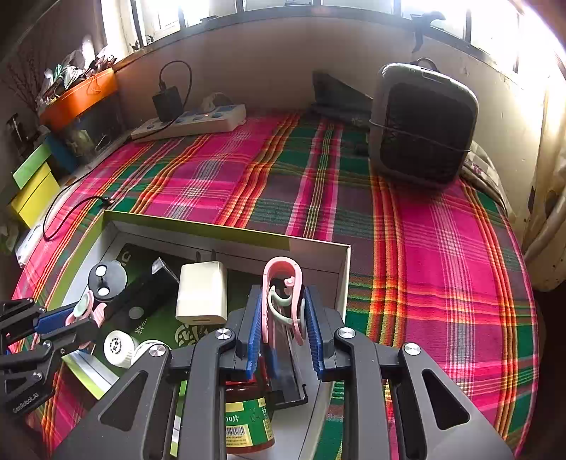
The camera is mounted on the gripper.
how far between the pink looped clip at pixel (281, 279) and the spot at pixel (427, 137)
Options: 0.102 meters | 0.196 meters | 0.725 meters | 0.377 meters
0.196 meters
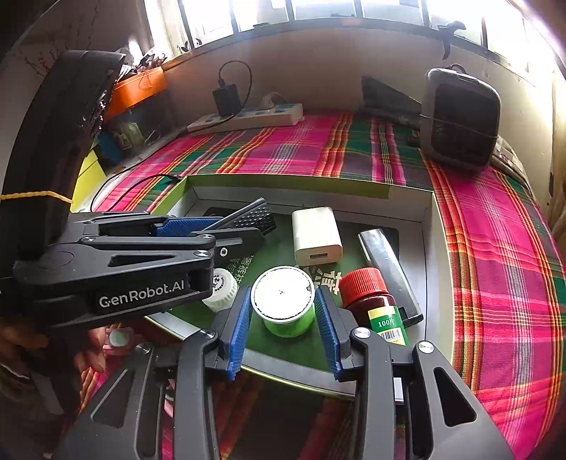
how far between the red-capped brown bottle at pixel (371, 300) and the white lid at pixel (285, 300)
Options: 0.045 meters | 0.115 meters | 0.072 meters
0.045 meters
